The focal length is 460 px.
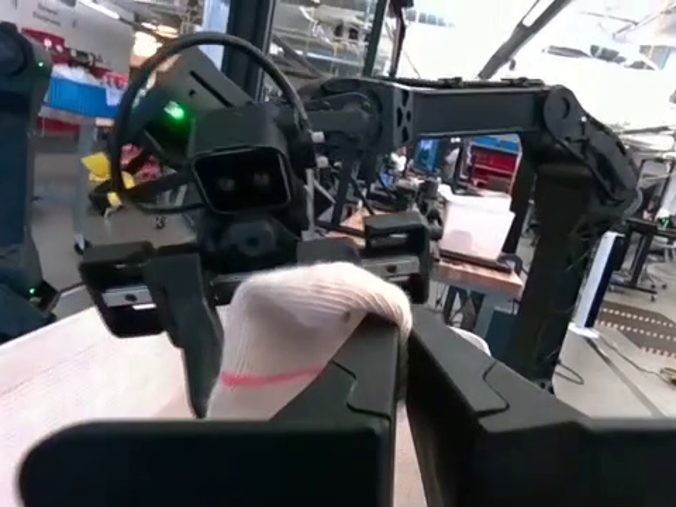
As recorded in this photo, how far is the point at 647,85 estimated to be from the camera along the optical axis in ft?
14.158

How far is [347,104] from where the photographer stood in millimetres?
300

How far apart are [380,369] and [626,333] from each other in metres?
4.407

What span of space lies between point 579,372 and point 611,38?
322.3cm

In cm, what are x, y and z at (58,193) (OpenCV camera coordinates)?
(-241.4, -51.7, 399.5)

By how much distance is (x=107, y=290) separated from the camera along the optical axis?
236mm

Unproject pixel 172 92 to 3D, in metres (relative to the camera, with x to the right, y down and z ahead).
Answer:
(-0.094, -0.092, 0.261)

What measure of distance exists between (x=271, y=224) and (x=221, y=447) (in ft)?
0.665

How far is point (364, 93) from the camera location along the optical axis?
0.306m

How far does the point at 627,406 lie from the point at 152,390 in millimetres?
2978

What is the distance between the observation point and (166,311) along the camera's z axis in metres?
0.215

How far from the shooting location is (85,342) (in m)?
0.315

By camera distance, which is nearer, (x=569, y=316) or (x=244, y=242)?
(x=244, y=242)

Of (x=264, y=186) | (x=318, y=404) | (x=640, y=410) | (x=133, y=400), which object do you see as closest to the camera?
(x=318, y=404)

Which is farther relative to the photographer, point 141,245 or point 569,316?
point 569,316

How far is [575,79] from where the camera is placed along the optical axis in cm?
452.4

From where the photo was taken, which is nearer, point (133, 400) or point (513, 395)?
point (513, 395)

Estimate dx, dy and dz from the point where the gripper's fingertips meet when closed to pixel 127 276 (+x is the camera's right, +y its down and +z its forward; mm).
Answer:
(-120, -6, 124)

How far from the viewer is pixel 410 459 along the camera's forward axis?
449 millimetres

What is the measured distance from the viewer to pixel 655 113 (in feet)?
14.307

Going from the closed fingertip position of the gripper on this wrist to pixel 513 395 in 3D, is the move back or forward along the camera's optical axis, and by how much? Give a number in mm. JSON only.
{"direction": "back", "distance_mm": 44}

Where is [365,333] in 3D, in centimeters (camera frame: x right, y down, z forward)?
(0.5, 1.5, 8.7)

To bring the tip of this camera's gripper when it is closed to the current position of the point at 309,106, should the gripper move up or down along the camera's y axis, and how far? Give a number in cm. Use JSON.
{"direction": "up", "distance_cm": 11.2}

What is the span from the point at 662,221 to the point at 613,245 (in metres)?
1.632

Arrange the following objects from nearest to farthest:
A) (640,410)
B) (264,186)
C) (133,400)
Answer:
1. (264,186)
2. (133,400)
3. (640,410)

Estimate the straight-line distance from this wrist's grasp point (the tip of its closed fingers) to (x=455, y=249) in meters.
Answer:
1.777

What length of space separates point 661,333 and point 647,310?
50.5 cm
